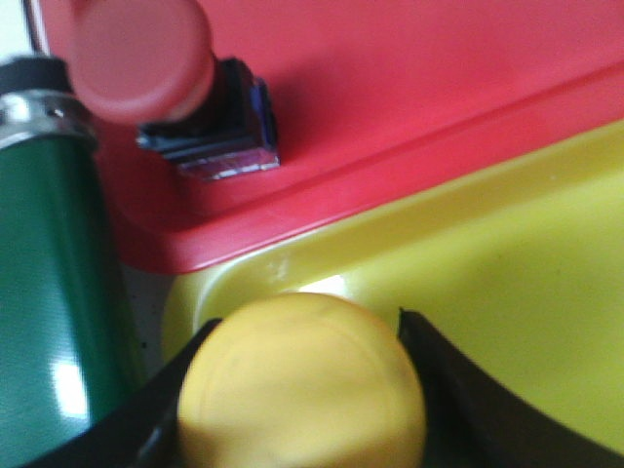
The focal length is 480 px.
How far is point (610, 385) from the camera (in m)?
0.160
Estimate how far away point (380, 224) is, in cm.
15.7
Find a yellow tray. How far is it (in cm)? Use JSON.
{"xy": [505, 253], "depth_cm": 17.1}
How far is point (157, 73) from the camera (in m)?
0.120
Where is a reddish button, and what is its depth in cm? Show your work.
Pixel: (141, 60)
Opposite edges: (69, 61), (214, 61)
Apparent size = 214 - 69 = 145 px
Real size ~ 3.7 cm
Distance from the camera = focal length * real size / apparent size = 480 * 3.7 / 145 = 12.2 cm
